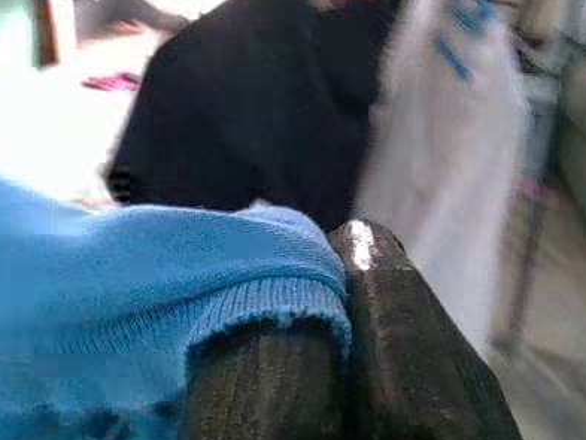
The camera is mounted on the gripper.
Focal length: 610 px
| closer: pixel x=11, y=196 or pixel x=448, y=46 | Pixel x=11, y=196 |
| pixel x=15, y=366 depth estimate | 9.3 cm |
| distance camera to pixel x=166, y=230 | 8.1 cm |
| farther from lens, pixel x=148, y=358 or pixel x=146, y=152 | Pixel x=146, y=152 |
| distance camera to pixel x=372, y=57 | 69.4 cm |
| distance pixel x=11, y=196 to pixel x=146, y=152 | 46.5 cm |
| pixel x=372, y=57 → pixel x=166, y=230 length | 64.9 cm |
